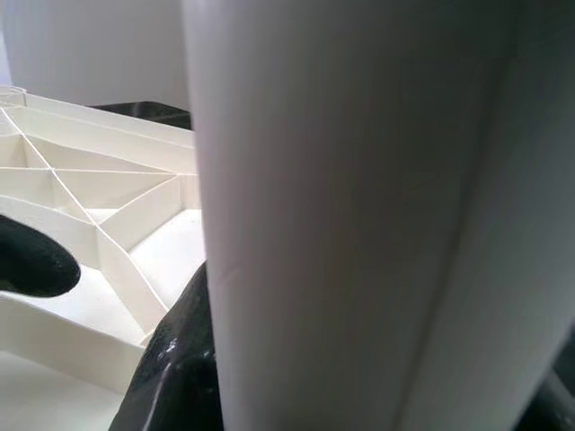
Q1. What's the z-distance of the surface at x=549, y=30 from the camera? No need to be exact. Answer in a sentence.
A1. In camera coordinates, the surface at x=549, y=30 has a depth of 4 cm.

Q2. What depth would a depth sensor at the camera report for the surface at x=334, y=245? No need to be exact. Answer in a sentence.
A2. The picture puts the surface at x=334, y=245 at a depth of 5 cm.

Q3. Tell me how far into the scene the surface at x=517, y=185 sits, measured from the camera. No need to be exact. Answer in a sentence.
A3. Measured from the camera, the surface at x=517, y=185 is 5 cm away.

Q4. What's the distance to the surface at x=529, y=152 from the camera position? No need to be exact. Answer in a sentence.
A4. The z-distance from the camera to the surface at x=529, y=152 is 5 cm.

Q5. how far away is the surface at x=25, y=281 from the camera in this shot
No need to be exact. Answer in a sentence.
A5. The distance between the lens and the surface at x=25, y=281 is 10 cm.

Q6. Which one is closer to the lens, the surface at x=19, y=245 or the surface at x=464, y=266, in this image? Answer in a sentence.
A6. Between the surface at x=19, y=245 and the surface at x=464, y=266, the lens is nearest to the surface at x=464, y=266.

